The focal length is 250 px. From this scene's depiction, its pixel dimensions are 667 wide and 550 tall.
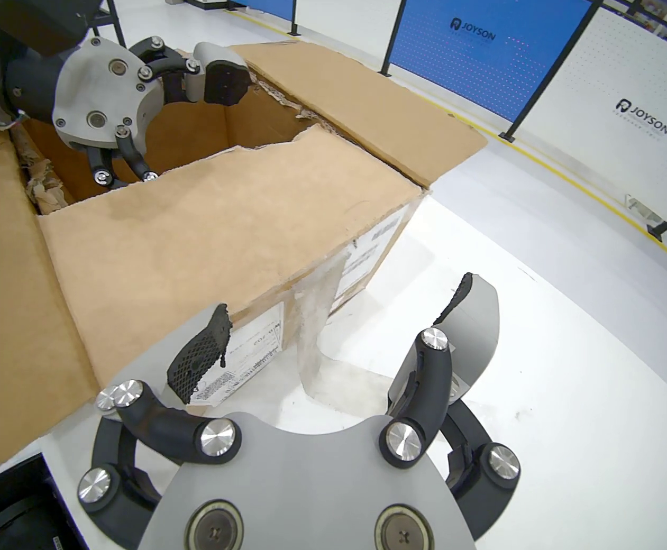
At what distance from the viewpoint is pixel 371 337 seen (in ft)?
1.03

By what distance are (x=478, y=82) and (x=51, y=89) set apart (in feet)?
9.52

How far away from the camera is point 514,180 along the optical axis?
1841mm

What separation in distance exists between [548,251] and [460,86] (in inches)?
68.45

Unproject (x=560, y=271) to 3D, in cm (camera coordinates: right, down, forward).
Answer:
(126.1, -1.7, 143.3)

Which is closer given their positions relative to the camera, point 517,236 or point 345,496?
point 345,496

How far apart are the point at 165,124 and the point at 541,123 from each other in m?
2.77

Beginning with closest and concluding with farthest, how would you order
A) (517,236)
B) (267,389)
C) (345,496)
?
(345,496) → (267,389) → (517,236)

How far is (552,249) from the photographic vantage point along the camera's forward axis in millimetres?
1514

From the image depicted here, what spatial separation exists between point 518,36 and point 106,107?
2.83 meters

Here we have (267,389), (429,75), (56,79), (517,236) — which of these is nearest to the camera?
(56,79)

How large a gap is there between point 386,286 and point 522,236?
1.58 metres

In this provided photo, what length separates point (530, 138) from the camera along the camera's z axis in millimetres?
2130

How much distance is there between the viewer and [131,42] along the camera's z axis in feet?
6.45

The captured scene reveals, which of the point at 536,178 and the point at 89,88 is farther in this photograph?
the point at 536,178

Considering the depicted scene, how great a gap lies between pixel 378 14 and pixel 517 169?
6.651 ft

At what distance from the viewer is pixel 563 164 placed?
6.842 feet

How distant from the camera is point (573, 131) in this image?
1.90 metres

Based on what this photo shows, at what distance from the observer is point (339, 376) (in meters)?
0.28

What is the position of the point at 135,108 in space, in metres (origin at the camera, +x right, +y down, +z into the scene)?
(-0.145, -0.120, 0.163)

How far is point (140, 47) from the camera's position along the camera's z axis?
16.5cm

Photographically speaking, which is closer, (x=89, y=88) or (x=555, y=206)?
(x=89, y=88)

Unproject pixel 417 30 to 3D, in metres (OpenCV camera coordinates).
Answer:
(0.763, -2.240, 2.176)
